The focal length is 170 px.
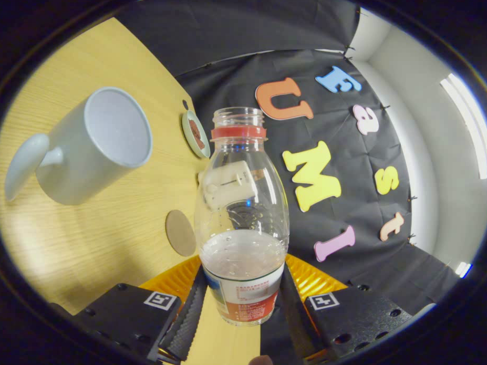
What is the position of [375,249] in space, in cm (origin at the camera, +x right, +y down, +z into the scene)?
(93.8, 52.8, 86.0)

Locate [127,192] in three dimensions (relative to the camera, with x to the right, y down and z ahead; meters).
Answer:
(-0.174, 0.014, 0.216)

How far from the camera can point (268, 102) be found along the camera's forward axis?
87.9 cm

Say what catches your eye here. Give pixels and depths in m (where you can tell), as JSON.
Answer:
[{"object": "clear plastic bottle", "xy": [242, 215]}, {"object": "small green-rimmed dish", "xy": [195, 133]}, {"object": "round brown coaster", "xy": [180, 232], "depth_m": 0.303}, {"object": "light wooden table", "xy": [101, 240], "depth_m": 0.132}, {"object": "pale grey mug", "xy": [84, 146]}]

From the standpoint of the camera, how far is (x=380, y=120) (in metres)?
0.949

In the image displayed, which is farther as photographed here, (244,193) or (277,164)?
(277,164)

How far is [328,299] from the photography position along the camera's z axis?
0.060m

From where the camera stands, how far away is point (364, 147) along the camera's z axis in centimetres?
91.9

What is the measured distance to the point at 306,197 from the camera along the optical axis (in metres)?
0.864

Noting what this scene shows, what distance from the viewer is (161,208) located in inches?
11.30

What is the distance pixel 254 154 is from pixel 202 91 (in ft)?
3.263

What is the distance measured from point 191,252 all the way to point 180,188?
7.11 inches

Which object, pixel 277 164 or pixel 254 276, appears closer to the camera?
pixel 254 276

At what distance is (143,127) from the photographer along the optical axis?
4.78 inches

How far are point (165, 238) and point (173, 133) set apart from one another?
1.248ft

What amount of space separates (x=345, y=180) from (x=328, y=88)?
29.86 inches

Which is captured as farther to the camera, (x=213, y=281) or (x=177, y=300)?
(x=213, y=281)

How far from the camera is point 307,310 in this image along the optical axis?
0.057 meters
